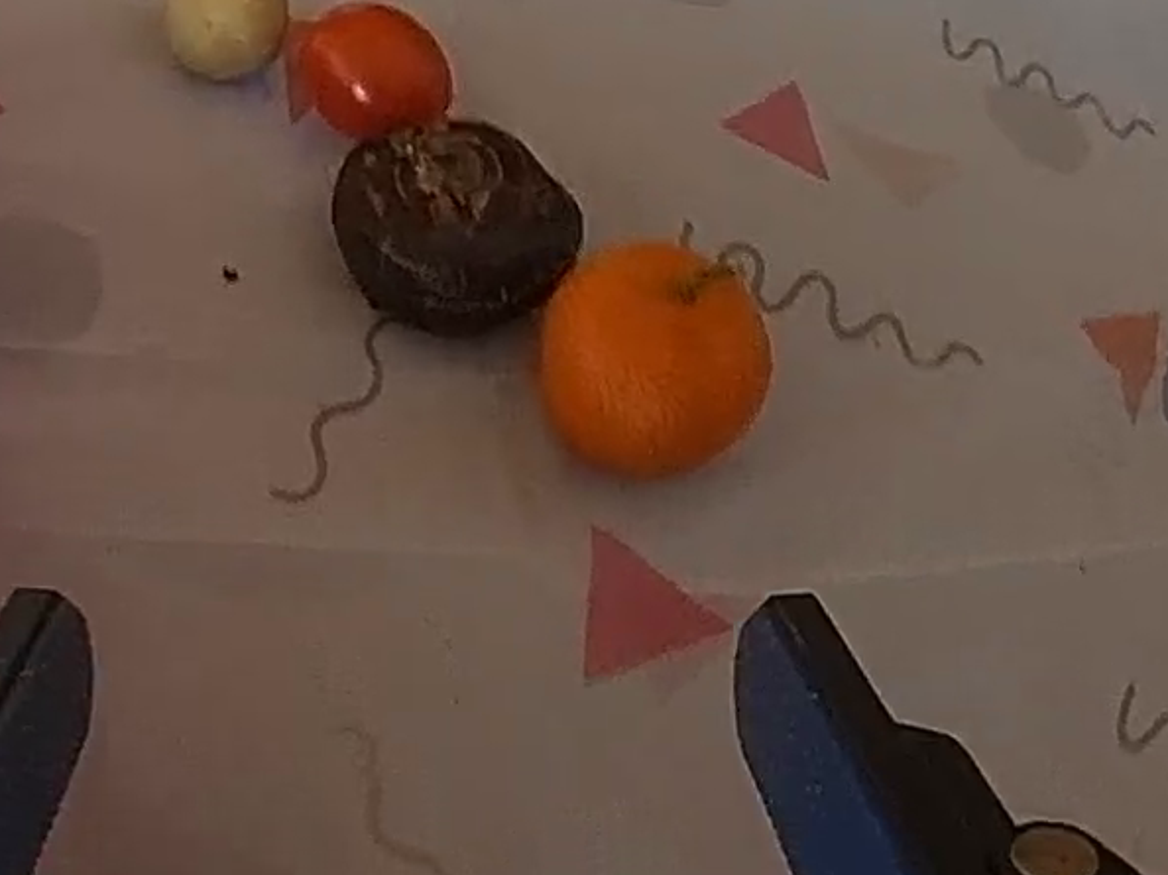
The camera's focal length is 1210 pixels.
(1) Knock the orange near (653,343) into the dark wrinkled fruit near (457,227): which way does the dark wrinkled fruit near (457,227) go on camera, left or right?
Solution: Left
(2) A crop window is centered on the orange near (653,343). To re-center it on the dark wrinkled fruit near (457,227), which way should it slide, right or left?
Solution: Left
